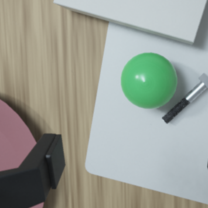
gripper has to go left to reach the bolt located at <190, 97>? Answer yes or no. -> no
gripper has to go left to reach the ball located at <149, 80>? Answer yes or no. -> no
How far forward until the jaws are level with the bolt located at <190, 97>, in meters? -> Roughly 0.143m ahead of the tips.
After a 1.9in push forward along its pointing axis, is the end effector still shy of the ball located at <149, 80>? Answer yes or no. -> yes
